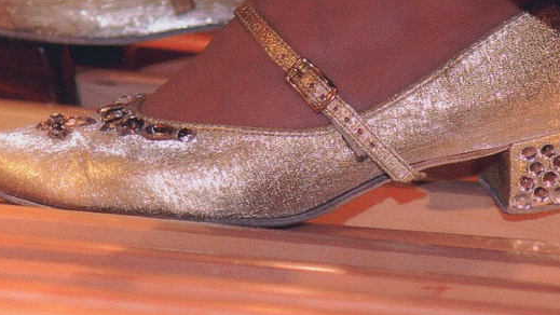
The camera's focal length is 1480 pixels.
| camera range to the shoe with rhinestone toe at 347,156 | 0.546 metres |
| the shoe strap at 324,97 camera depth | 0.542 metres |
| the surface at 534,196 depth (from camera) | 0.542 metres |
